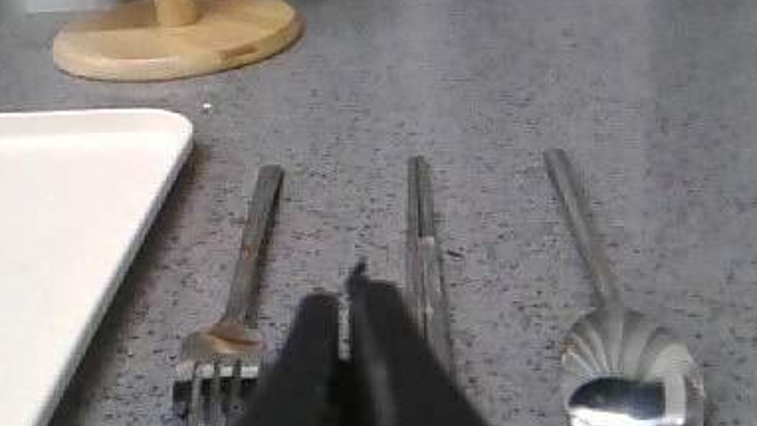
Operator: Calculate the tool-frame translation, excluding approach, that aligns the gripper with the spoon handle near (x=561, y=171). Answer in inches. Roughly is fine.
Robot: 3 inches right and 4 inches down
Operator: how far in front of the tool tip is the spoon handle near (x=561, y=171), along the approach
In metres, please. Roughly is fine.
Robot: approx. 0.26 metres
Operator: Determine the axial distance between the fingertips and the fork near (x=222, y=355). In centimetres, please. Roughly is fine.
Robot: approx. 12 centimetres
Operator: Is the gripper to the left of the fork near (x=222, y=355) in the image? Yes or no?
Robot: no
